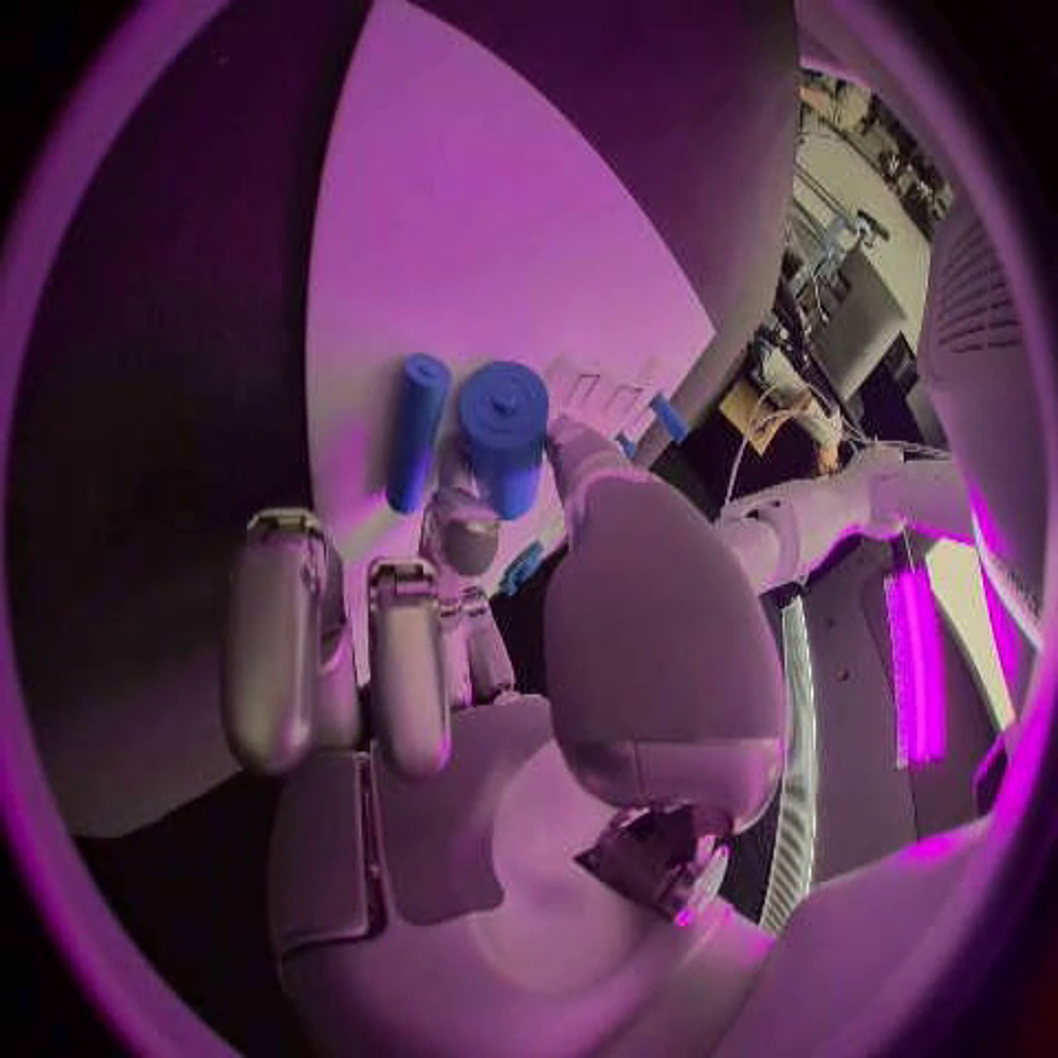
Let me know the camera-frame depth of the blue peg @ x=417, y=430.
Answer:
About 8.6cm.
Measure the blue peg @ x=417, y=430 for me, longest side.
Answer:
About 4.7cm.
